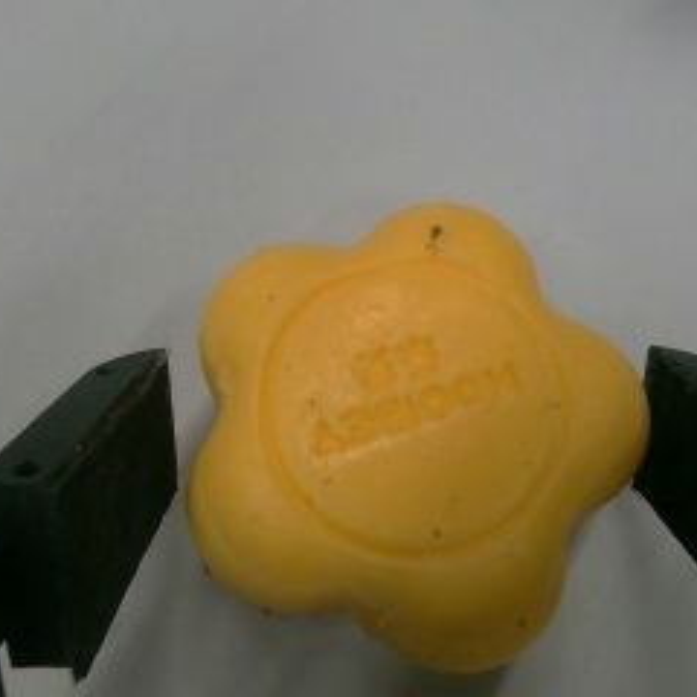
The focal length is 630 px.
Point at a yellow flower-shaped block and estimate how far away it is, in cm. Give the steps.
Position in the image: (431, 428)
Endpoints: (202, 350), (610, 494)
Apparent size = sqrt((610 - 202)**2 + (494 - 350)**2) = 433 px
Physical size ~ 5.9 cm
Distance from the camera = focal length * physical size / apparent size = 630 * 5.9 / 433 = 8.6 cm
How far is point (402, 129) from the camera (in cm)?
13.4
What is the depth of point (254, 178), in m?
0.131
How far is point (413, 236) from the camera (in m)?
0.089
